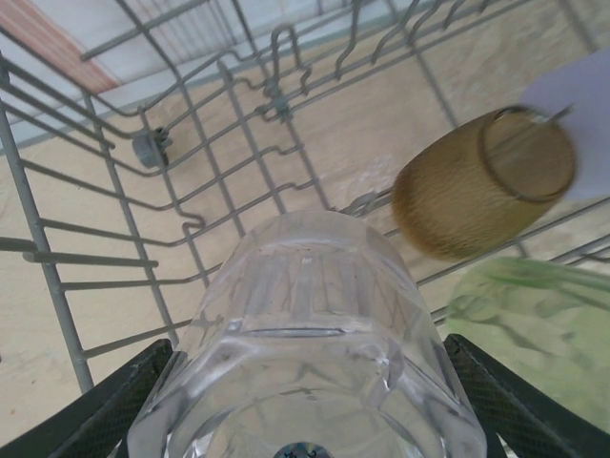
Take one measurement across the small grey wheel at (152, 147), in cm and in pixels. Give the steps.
Physical size ≈ 3.1 cm
Edge pixels: (134, 150), (169, 145)
Size in the image = √((169 − 134)² + (150 − 145)²) = 35 px
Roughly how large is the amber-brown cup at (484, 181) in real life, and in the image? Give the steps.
Physical size ≈ 9.5 cm
Edge pixels: (405, 235), (562, 130)
Size in the image = √((562 − 405)² + (235 − 130)²) = 189 px
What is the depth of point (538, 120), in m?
0.17
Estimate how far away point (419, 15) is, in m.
0.32
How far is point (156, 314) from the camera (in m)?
0.31
